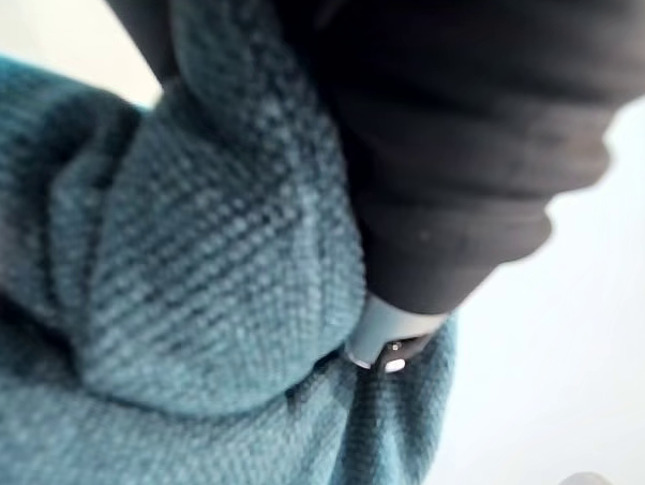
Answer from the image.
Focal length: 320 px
depth from camera for the spot at pixel (x=121, y=377)
Answer: 60 millimetres
Where along the depth axis is the spot at pixel (x=355, y=355), counting from the camera?
Answer: 90 millimetres
Need depth of the spot at pixel (x=206, y=412) from the camera.
Answer: 68 millimetres
Along the viewing direction, how far away is the spot at pixel (x=573, y=411)?
Answer: 608 millimetres
Distance, the spot at pixel (x=296, y=279) to the spot at pixel (x=121, y=377)?
Answer: 37 millimetres
How far off is the spot at pixel (x=341, y=217) from whoever took this picture?
Answer: 64 millimetres
How far are the spot at pixel (x=355, y=355) and the spot at pixel (x=188, y=469) from each other?
Answer: 47 millimetres
depth of the spot at pixel (x=296, y=279)
Answer: 63 millimetres
